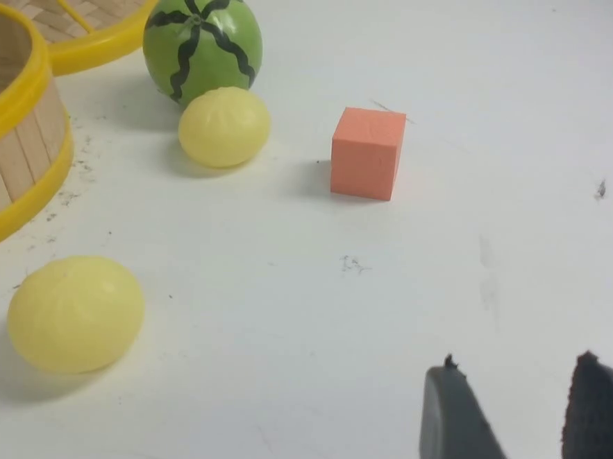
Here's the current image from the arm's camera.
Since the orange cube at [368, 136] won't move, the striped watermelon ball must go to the right in the image to meet it.
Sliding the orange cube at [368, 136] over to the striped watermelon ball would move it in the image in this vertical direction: up.
